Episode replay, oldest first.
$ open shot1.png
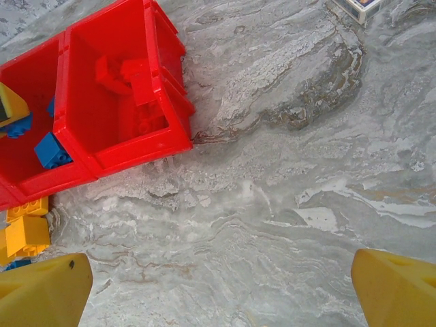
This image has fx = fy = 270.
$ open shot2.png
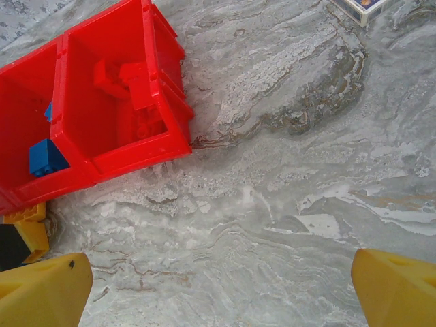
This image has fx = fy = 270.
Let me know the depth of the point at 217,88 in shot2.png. Depth: 11.9 in.
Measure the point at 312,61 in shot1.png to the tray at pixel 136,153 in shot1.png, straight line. About 8.0 in, straight-line.
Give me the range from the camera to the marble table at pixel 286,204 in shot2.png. Its depth is about 9.4 in.
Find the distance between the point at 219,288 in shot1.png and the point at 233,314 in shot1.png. My estimate is 1.0 in.
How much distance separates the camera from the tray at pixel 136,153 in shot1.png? I'd estimate 10.7 in.
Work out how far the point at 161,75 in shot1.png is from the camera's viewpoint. The camera is 9.4 in from the point at 161,75 in shot1.png.
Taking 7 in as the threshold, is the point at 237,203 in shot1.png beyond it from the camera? yes
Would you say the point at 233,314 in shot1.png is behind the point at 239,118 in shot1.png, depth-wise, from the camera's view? no
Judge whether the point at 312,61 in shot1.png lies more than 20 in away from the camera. no
